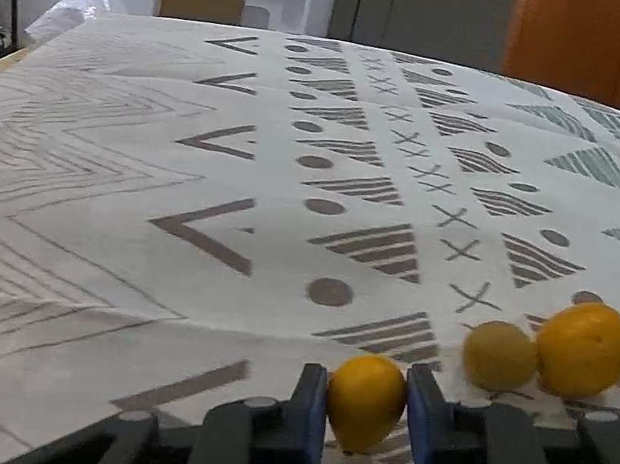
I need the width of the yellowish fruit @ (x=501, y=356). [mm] I'd say 27 mm.
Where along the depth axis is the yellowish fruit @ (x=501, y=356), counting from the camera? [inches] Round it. Close to 8 in.
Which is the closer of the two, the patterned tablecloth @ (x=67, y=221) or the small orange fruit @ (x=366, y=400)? That's the small orange fruit.
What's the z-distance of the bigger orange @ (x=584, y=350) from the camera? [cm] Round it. It's 19 cm away.
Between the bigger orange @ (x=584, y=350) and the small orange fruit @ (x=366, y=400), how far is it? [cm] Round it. Approximately 10 cm.
